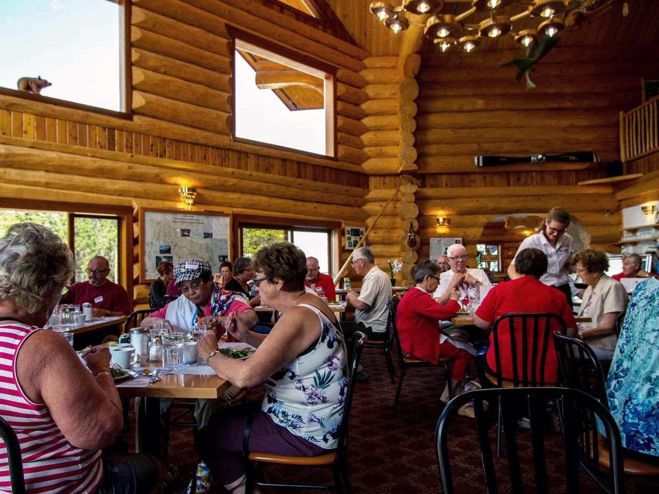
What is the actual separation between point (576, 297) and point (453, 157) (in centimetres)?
443

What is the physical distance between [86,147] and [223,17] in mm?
3414

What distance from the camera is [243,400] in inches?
147

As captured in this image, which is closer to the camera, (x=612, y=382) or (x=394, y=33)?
(x=612, y=382)

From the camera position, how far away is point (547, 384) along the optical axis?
3503 millimetres

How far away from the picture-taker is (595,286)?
168 inches

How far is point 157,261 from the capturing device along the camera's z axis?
736 cm

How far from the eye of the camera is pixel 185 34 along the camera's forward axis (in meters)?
7.79

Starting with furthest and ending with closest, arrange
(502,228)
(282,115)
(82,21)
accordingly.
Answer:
1. (502,228)
2. (282,115)
3. (82,21)

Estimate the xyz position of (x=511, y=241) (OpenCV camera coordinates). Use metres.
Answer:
(6.28, -0.20, 16.92)

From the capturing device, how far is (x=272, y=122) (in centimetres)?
932

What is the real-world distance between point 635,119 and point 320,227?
7.33 m

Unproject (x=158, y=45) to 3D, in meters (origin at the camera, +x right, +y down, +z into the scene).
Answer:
(-2.66, -3.14, 7.47)

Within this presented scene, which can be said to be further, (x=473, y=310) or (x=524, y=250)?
(x=473, y=310)

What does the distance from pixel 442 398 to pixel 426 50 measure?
900 centimetres

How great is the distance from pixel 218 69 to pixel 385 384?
594 centimetres

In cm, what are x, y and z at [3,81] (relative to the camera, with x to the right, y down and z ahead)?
(-410, -208, 596)

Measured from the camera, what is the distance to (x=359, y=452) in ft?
12.2

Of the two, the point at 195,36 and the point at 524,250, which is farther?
the point at 195,36

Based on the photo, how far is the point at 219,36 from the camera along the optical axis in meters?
8.27

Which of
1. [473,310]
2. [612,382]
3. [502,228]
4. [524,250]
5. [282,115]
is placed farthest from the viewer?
[502,228]

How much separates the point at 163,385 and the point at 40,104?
5.57 meters

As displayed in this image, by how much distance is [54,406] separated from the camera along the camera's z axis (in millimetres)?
1421
